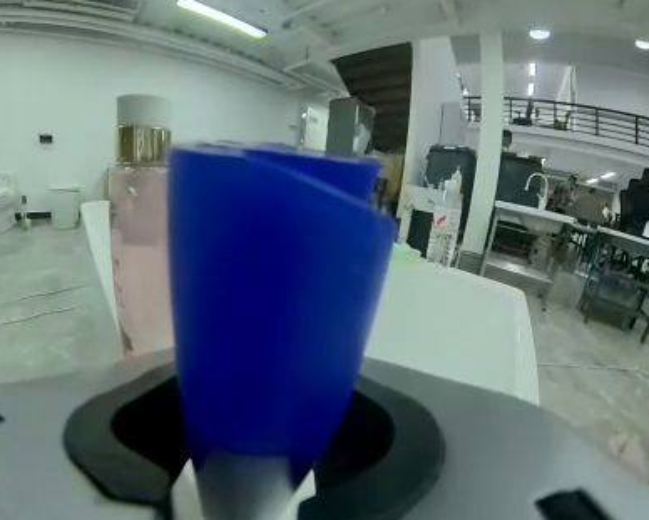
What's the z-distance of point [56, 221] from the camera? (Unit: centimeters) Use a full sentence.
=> Seen from the camera, point [56, 221] lies at a depth of 177.9 centimeters.
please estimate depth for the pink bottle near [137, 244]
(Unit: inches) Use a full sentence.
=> The pink bottle near [137, 244] appears at a camera distance of 5.0 inches.
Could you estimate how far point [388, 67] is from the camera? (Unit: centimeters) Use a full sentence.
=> The camera sees point [388, 67] at a depth of 321.9 centimeters.
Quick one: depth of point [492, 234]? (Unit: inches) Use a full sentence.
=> In this image, the depth of point [492, 234] is roughly 88.7 inches.
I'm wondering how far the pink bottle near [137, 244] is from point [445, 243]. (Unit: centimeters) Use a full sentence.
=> The distance separating point [445, 243] and the pink bottle near [137, 244] is roughly 70.7 centimeters.
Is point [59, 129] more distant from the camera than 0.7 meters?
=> Yep
